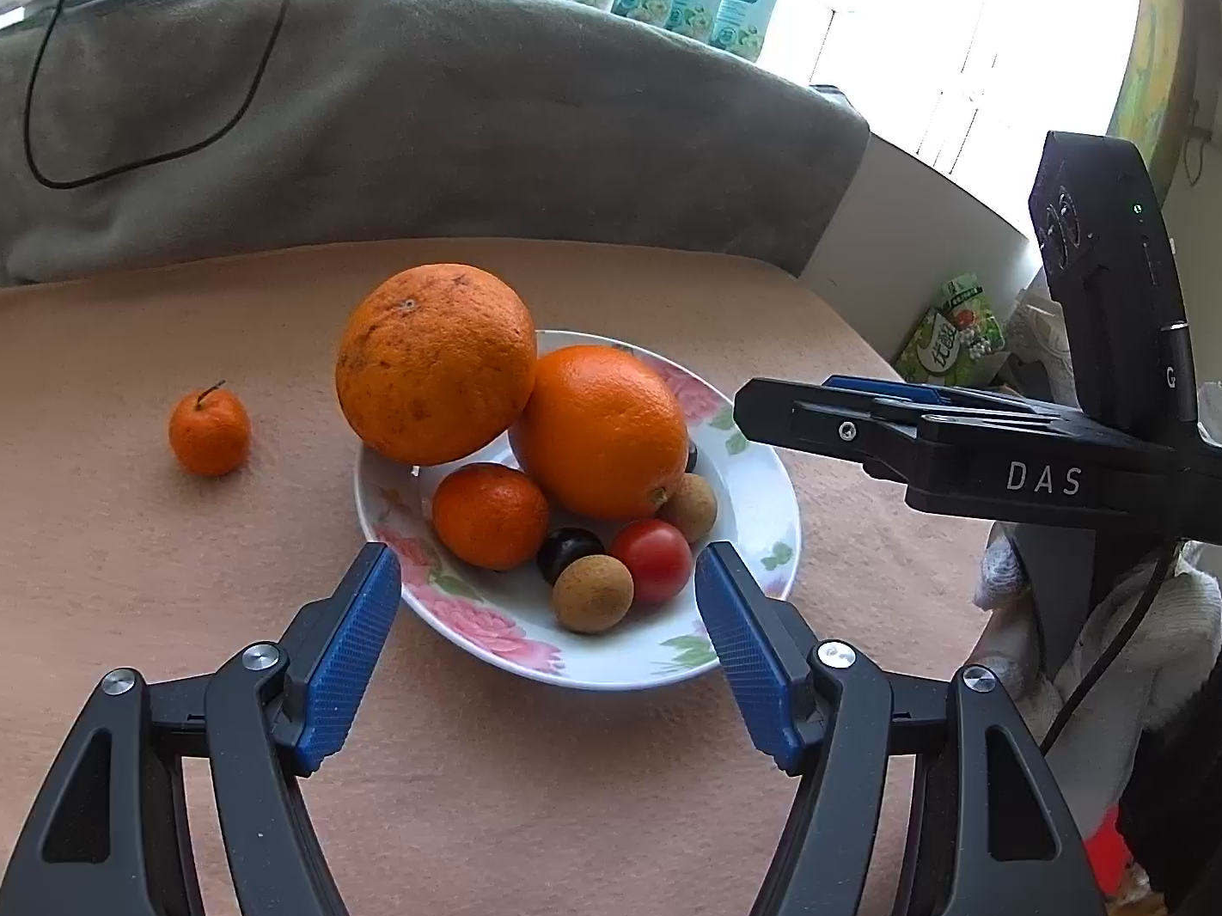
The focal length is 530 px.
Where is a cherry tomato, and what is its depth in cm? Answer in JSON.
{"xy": [651, 558], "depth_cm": 17.7}
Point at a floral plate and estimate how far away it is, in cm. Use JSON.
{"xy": [765, 528], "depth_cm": 20.3}
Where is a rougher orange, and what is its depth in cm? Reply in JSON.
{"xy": [435, 361], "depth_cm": 15.4}
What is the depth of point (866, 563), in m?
0.227
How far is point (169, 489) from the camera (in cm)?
18.0
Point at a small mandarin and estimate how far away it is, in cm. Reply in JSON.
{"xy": [209, 433], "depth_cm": 17.8}
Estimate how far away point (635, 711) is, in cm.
15.8
